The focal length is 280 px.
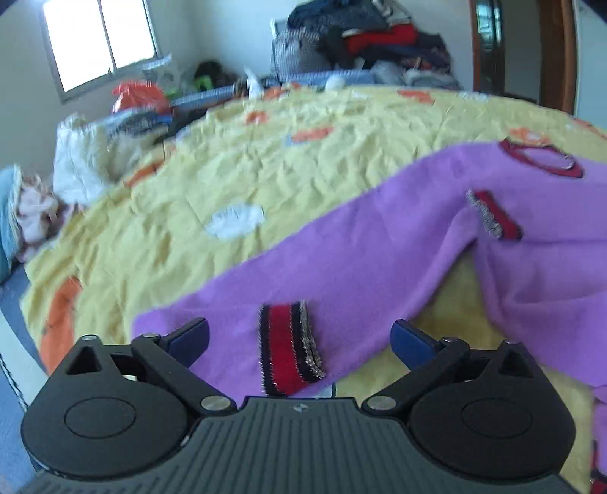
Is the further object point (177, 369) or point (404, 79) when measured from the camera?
point (404, 79)

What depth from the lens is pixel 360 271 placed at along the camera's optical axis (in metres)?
0.218

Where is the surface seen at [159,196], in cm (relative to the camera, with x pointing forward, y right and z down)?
(37.6, -20.7, -8.7)

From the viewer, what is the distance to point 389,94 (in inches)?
24.88

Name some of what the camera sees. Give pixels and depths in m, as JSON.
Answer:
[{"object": "sweater", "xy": [379, 243], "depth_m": 0.237}]

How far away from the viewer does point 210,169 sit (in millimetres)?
403

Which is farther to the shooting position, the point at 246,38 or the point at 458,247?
the point at 246,38

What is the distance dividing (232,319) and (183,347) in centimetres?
9.1

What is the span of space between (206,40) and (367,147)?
9.723 ft

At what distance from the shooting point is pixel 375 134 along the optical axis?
16.21 inches

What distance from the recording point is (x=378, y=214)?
265 mm

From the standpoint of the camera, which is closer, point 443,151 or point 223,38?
point 443,151

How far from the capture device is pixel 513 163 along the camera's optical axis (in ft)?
0.963

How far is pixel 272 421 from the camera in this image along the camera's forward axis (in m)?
0.054

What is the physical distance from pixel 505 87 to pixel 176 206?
4.409 m

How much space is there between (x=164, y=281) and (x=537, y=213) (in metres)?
0.382

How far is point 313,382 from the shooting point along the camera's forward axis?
15.3 centimetres

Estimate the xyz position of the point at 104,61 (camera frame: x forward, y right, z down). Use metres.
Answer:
(1.422, -1.538, -1.523)
